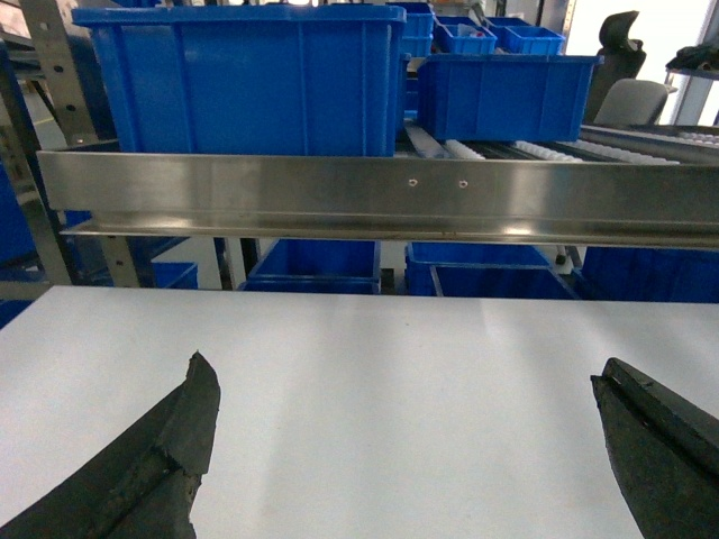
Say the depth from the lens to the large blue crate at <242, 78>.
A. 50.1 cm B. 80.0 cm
A

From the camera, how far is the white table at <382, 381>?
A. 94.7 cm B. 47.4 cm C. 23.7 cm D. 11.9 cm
B

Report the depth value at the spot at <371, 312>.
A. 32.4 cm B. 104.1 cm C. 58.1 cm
C

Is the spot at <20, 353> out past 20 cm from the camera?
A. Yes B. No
A

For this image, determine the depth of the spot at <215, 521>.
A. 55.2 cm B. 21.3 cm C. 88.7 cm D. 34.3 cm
D

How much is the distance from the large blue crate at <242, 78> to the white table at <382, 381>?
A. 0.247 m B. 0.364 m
B

